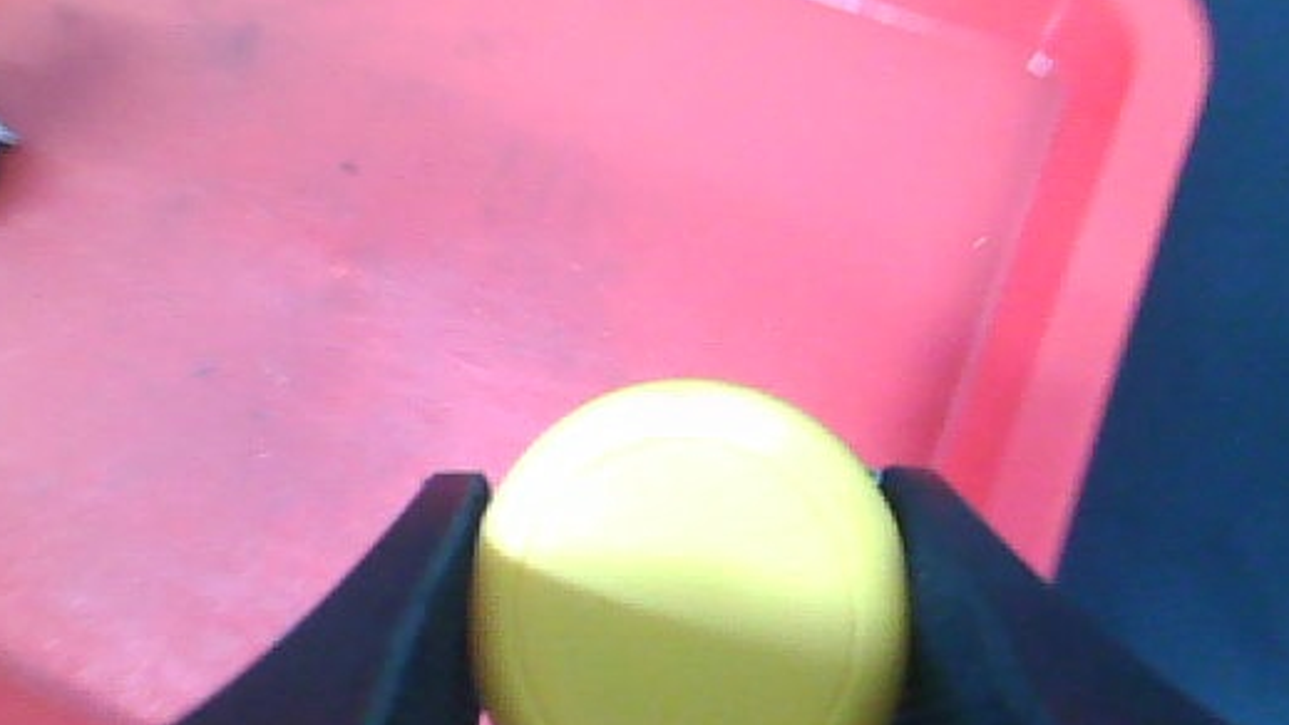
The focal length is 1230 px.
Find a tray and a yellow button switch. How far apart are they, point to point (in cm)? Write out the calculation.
Tray: pixel (460, 80), depth ≈ 30.7 cm
Yellow button switch: pixel (691, 597), depth ≈ 9.9 cm
Gap across the image ≈ 9.1 cm
Depth gap = 30.7 - 9.9 = 20.8 cm
Total distance = sqrt(gap across the image^2 + depth gap^2) = sqrt(9.1^2 + 20.8^2) = 22.7 cm
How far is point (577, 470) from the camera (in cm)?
10.7
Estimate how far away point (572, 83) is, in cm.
30.3
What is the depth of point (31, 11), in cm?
32.7
